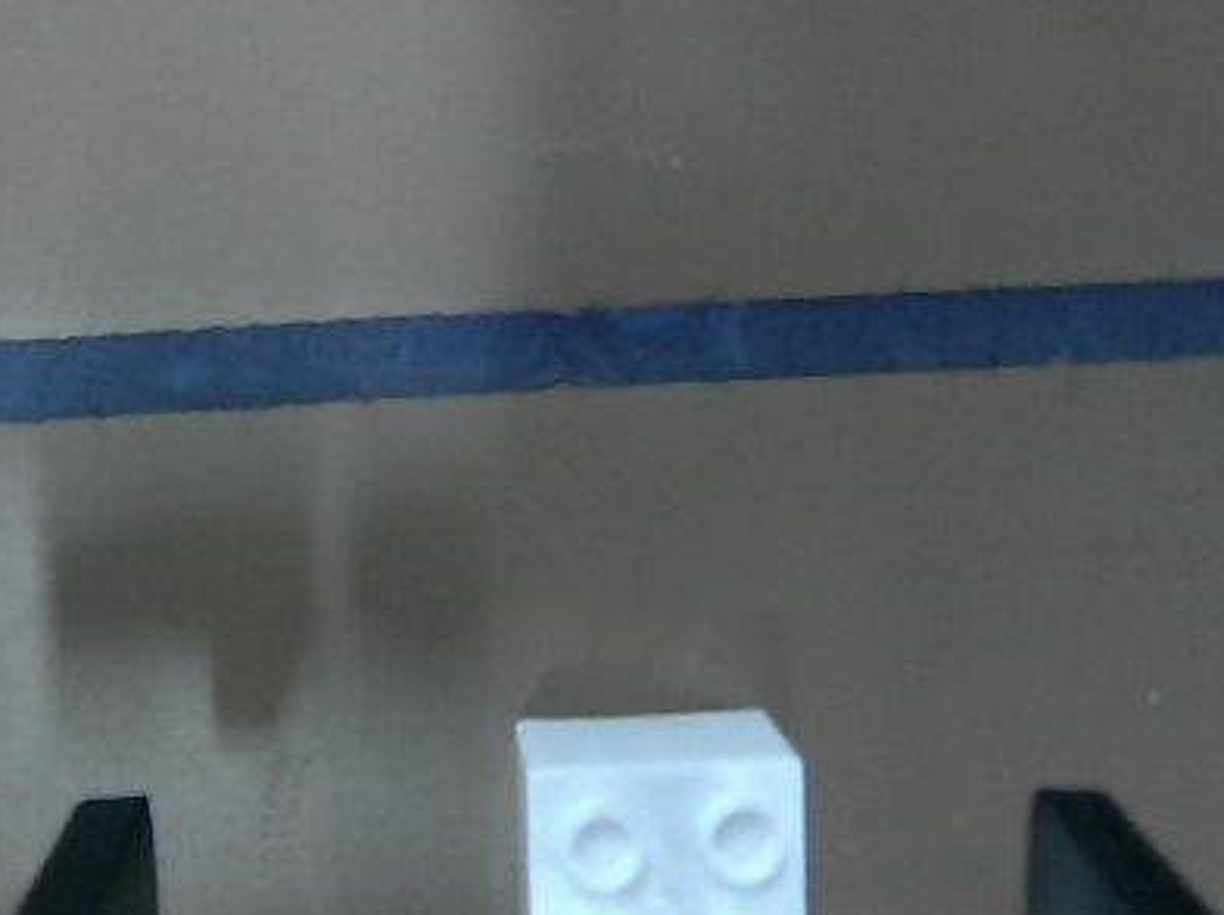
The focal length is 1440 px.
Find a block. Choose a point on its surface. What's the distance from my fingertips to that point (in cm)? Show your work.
Where the fingertips would meet: pixel (599, 810), depth ≈ 16.0 cm
Block: pixel (661, 823), depth ≈ 16.7 cm
Ahead = object depth - fingertip depth = 16.7 - 16.0 = 0.7 cm
Right of the fingertips ≈ 0.8 cm
Down from the fingertips ≈ 0.4 cm
Total distance = sqrt(ahead^2 + right^2 + down^2) = sqrt(0.7^2 + 0.8^2 + 0.4^2) = 1.1 cm
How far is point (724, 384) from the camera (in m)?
0.185
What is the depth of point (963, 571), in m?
0.188
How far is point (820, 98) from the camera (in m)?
0.185
